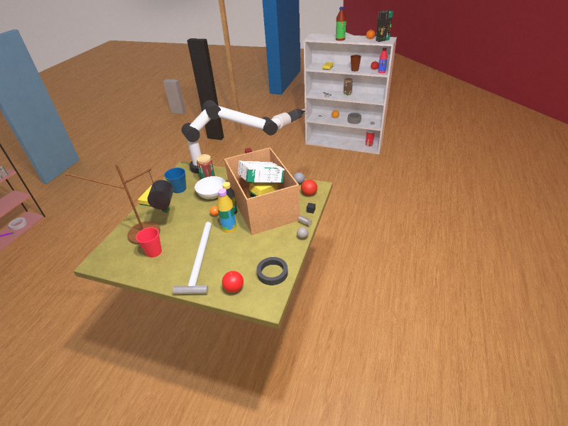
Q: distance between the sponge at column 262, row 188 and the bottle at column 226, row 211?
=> 17cm
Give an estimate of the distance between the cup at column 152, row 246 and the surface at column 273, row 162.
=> 59cm
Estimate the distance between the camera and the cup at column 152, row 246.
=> 129cm
